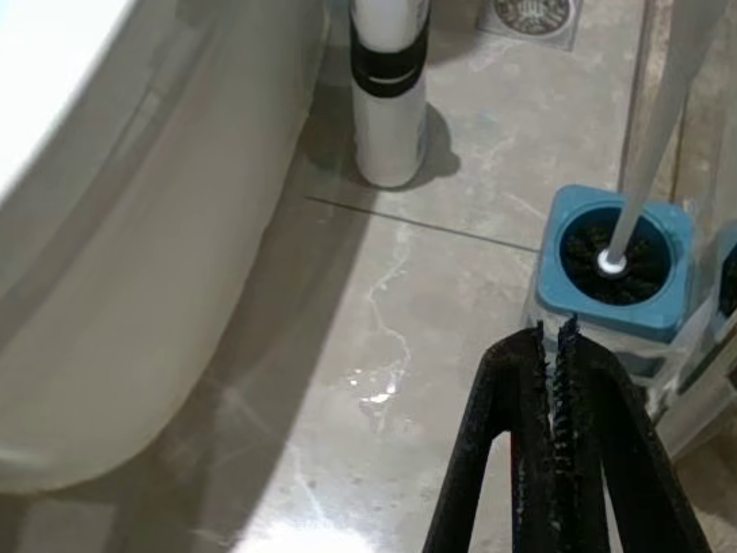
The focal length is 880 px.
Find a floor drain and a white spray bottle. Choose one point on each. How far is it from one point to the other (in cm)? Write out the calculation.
Floor drain: pixel (533, 4), depth ~ 90.9 cm
White spray bottle: pixel (385, 63), depth ~ 65.6 cm
Difference in the image plane ~ 20.7 cm
Depth difference = 90.9 - 65.6 = 25.3 cm
Straight-line distance = sqrt(difference in the image plane**2 + depth difference**2) = sqrt(20.7**2 + 25.3**2) = 32.7 cm
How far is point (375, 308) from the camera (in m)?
0.769
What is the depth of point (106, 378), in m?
0.587
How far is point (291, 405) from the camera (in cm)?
73.3
